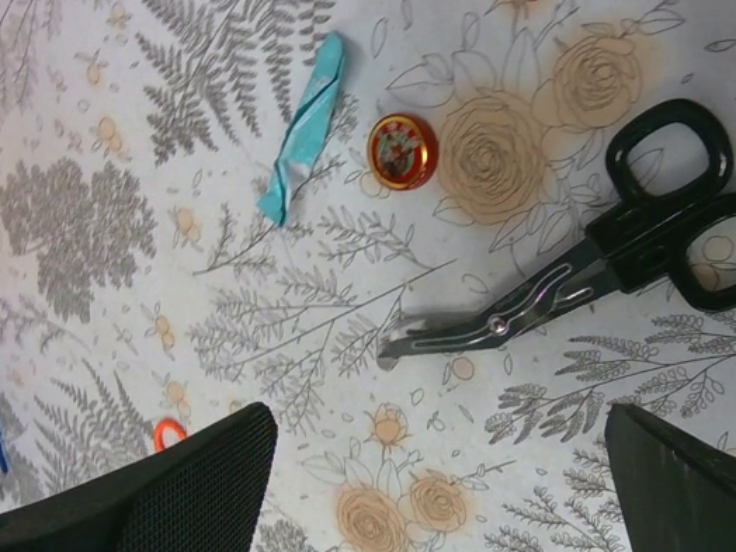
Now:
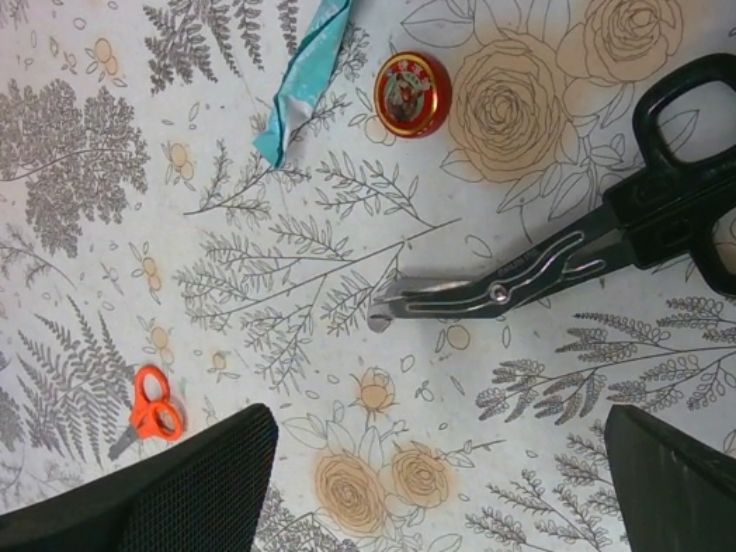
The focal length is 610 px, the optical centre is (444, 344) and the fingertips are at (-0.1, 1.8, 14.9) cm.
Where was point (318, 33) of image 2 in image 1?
[312, 102]
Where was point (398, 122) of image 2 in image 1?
[391, 177]
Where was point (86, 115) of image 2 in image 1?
[93, 189]
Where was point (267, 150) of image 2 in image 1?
[270, 210]
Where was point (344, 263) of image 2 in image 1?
[350, 308]
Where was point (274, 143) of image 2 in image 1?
[277, 203]
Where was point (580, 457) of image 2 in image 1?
[587, 470]
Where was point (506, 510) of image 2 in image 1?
[522, 527]
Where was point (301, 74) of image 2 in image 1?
[299, 140]
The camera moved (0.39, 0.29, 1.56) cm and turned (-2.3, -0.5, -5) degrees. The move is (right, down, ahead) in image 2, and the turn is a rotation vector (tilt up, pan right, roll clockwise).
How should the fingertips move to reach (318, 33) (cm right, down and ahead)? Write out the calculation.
In image 1: (312, 102)
Lens distortion: small
Corrected for the turn = (312, 102) rotated by (2.3, 0.5, 5) degrees = (338, 63)
Parallax in y = 63 - 33 = 30 px
Pixels from centre = 63 - 344 = -281 px
Depth = (focal length * move down - pixels from centre * move ahead) / parallax = (610 * 0.29 - (-281) * 1.56) / 30 = (176.9 - (-438.36)) / 30 = 615.26 / 30 = 20.5 cm
Right of the camera: about -4.3 cm
Down from the camera: about -10.6 cm
Offset = (right, down, depth) - fingertips = (-4.3, -10.6, 20.5) - (-0.1, 1.8, 14.9) = (-4.2, -12.4, 5.6) cm
Would the fingertips close on that exact spot? no
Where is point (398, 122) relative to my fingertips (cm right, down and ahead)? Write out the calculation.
In image 1: (391, 177)
Lens distortion: small
Corrected for the turn = (391, 177) rotated by (2.3, 0.5, 5) degrees = (412, 147)
Parallax in y = 147 - 122 = 25 px
Pixels from centre = 147 - 344 = -197 px
Depth = (focal length * move down - pixels from centre * move ahead) / parallax = (610 * 0.29 - (-197) * 1.56) / 25 = (176.9 - (-307.32)) / 25 = 484.22 / 25 = 19.4 cm
Right of the camera = (x - centre x) * depth / focal length = (398 - 444) * 19.4 / 610 = -1.5 cm
Down from the camera = (y - centre y) * depth / focal length = (122 - 344) * 19.4 / 610 = -7.1 cm
Offset = (right, down, depth) - fingertips = (-1.5, -7.1, 19.4) - (-0.1, 1.8, 14.9) = (-1.4, -8.9, 4.5) cm
Would the fingertips close on that exact spot? no
